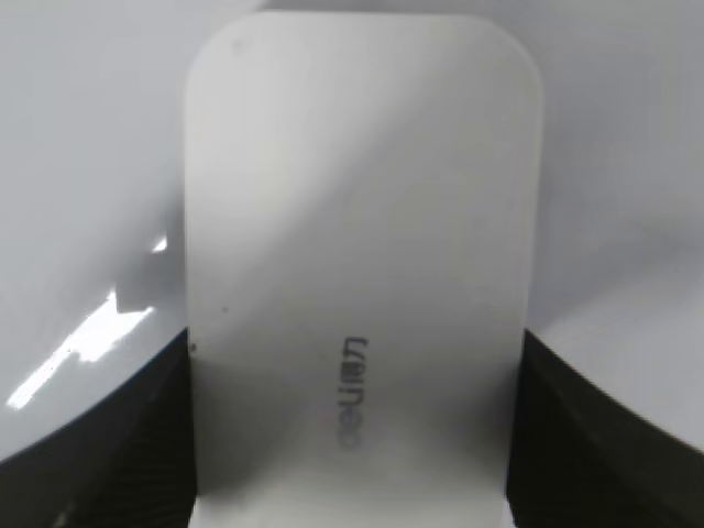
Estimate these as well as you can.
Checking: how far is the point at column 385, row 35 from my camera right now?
Approx. 88 millimetres
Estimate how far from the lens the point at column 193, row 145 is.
Approx. 89 millimetres
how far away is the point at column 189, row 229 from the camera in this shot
Approx. 92 millimetres
